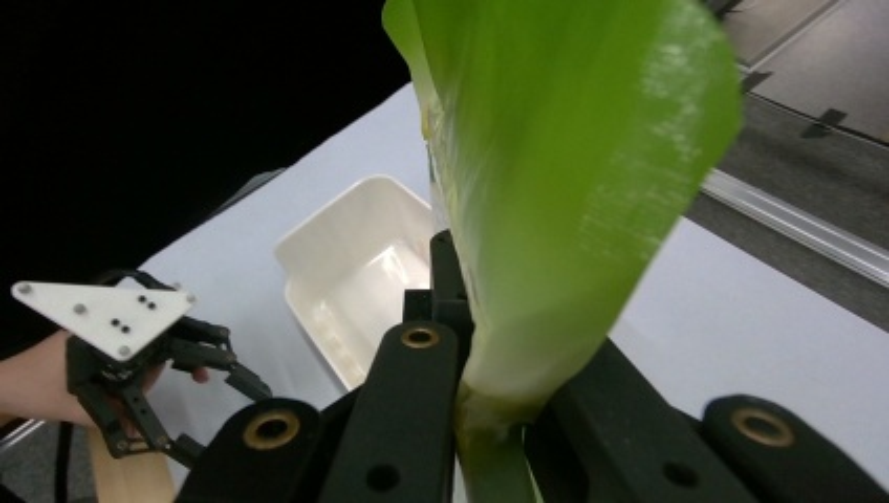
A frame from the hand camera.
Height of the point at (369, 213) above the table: 57mm
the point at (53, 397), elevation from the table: 119mm
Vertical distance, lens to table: 373mm
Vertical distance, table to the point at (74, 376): 140mm
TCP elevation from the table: 277mm
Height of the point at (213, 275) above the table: 0mm
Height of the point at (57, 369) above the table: 128mm
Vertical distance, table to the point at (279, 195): 0mm
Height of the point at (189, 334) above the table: 93mm
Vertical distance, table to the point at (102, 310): 174mm
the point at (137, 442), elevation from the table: 98mm
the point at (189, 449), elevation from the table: 86mm
